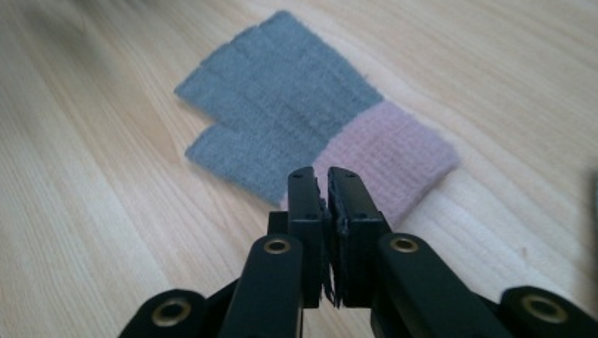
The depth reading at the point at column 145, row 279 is 159 mm.
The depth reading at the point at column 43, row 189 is 186 mm.
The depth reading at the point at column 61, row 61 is 226 mm.
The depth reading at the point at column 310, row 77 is 191 mm.
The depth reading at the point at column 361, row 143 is 164 mm.
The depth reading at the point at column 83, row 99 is 209 mm.
